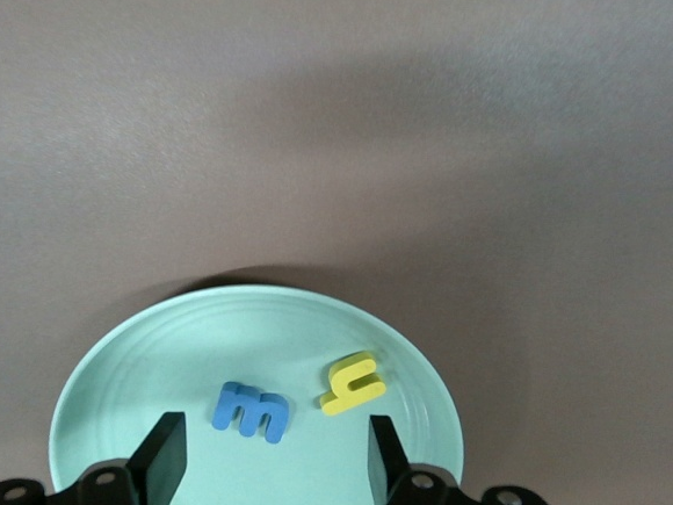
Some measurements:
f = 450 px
Prompt: Would you say the green plate located at column 163, row 355 is left or right of the gripper?
Response: left

Prompt: what's the forward distance to the green plate located at column 163, row 355 from the fingertips along the gripper's pointing direction
Answer in metres. Number only.
Response: 0.057

